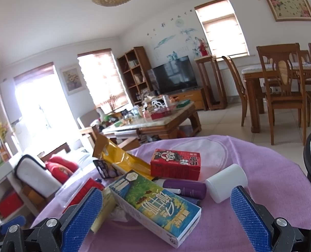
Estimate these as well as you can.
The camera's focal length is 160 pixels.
Order pixel (166, 166) and the blue-green carton at (156, 208) by distance to the camera: which is closest? Answer: The blue-green carton at (156, 208)
Order the purple-clothed round table at (279, 164) and pixel (241, 90) by distance to the camera: which is closest? Answer: The purple-clothed round table at (279, 164)
Order pixel (118, 110) and pixel (60, 100) by distance to the camera: which is closest? Answer: Pixel (60, 100)
Order pixel (262, 207) and pixel (88, 132) by distance to the camera: which is closest? Answer: Pixel (262, 207)
